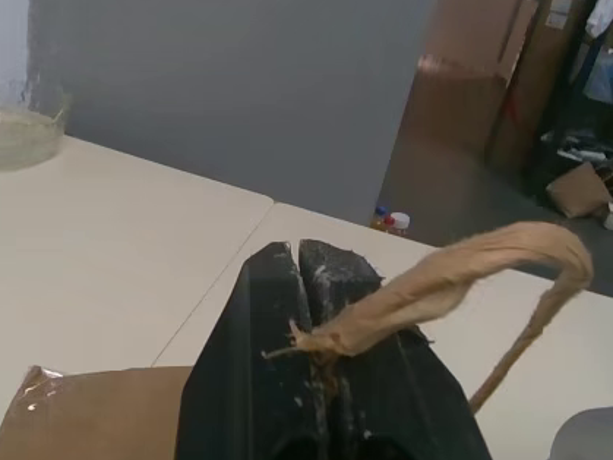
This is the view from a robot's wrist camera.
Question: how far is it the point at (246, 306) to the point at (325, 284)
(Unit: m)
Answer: 0.011

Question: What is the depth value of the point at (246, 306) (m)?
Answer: 0.072

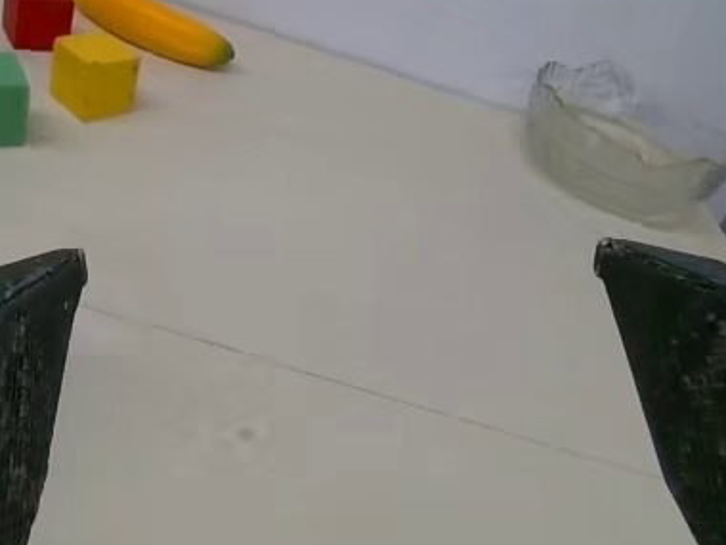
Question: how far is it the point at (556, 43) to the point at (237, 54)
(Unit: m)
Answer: 0.294

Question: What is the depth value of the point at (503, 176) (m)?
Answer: 0.623

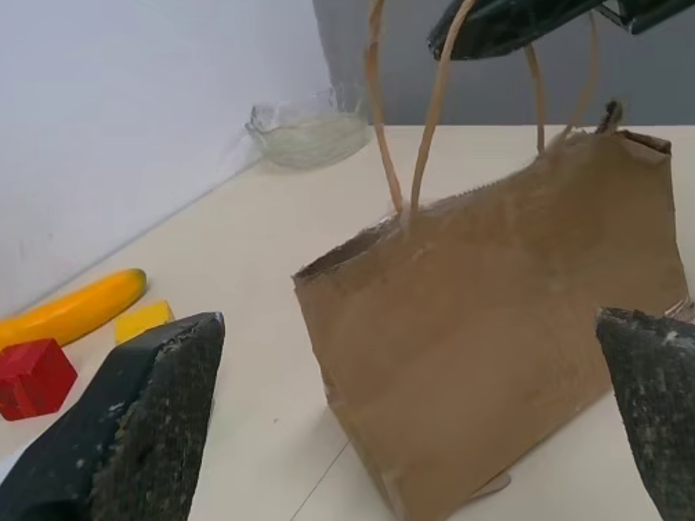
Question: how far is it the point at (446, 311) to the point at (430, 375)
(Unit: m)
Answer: 0.030

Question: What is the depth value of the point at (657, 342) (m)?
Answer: 0.079

